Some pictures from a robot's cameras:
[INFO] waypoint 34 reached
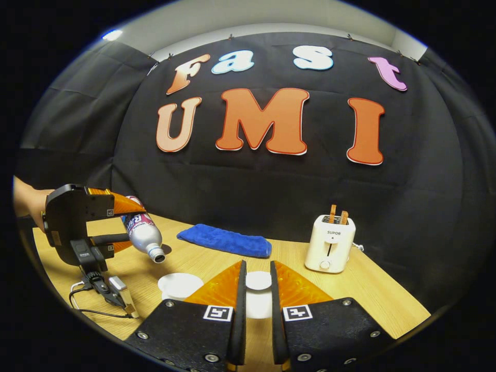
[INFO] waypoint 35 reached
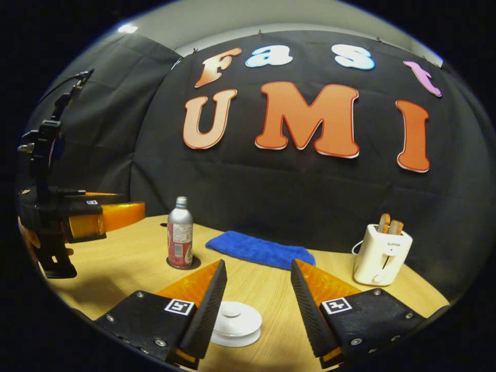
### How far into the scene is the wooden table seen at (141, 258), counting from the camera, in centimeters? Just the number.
34.8

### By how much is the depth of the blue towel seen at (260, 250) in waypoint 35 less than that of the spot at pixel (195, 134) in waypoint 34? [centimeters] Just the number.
22.5

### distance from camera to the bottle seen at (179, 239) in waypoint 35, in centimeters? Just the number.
33.7

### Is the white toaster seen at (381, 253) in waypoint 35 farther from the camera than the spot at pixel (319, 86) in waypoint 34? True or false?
false

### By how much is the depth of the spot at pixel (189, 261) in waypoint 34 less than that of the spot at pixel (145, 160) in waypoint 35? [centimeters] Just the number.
46.4

